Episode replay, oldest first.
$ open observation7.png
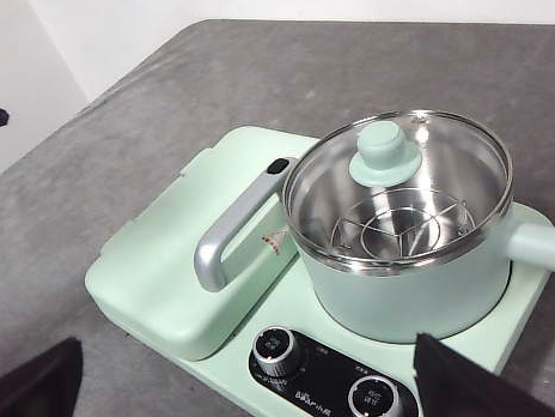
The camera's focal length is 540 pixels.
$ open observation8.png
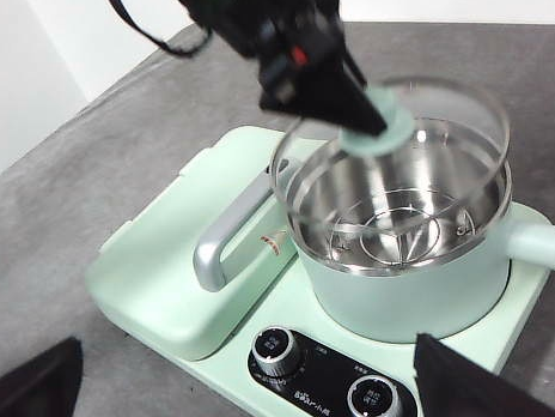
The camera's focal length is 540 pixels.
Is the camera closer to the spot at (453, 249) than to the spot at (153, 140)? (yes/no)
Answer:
yes
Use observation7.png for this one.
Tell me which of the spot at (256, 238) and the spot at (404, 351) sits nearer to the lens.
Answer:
the spot at (404, 351)
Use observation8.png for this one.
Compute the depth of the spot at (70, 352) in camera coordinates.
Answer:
0.112 m
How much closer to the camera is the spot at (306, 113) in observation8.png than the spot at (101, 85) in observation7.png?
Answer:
1.180 m
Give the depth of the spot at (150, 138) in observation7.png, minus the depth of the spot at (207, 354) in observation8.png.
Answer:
0.394 m
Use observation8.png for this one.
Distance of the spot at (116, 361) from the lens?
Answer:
0.524 m
